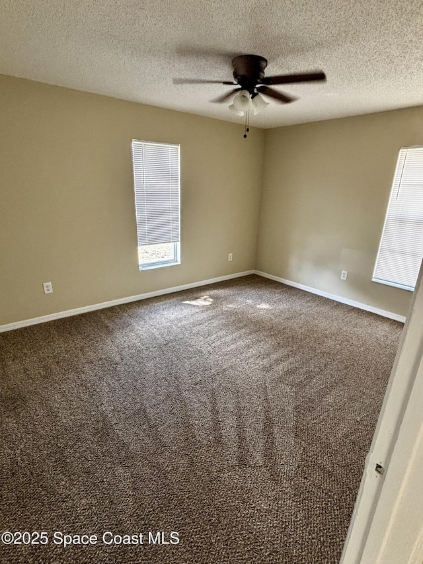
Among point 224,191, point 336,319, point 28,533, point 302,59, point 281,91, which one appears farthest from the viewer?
point 224,191

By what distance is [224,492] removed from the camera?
1430 mm

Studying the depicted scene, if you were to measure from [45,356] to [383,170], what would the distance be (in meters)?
3.99

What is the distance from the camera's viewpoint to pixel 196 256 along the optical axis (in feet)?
13.6

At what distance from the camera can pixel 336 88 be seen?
241 cm

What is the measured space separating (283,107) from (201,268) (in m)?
2.28

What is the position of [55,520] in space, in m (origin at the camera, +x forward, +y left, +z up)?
(1.28, 0.71, -1.10)

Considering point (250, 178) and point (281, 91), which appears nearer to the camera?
point (281, 91)

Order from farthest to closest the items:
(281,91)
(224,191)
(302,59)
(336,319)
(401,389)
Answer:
(224,191) > (336,319) > (281,91) > (302,59) > (401,389)

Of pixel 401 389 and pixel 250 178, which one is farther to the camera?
pixel 250 178

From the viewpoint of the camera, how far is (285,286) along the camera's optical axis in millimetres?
4391

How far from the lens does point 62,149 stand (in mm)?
2756

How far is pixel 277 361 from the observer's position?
2506 millimetres

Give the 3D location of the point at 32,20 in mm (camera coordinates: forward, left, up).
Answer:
(1536, 983, 1435)

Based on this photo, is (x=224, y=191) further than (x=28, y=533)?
Yes

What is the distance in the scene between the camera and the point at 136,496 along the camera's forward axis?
1.40m

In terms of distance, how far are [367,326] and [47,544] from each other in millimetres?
3223

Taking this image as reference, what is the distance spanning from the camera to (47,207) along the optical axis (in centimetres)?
280

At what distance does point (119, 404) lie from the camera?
6.50 ft

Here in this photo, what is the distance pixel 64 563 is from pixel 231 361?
1622mm

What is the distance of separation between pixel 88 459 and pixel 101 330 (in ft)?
4.97

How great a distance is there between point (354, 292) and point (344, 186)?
1.37 metres

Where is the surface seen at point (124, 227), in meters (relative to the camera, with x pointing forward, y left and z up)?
(3.36, 1.04, 0.65)
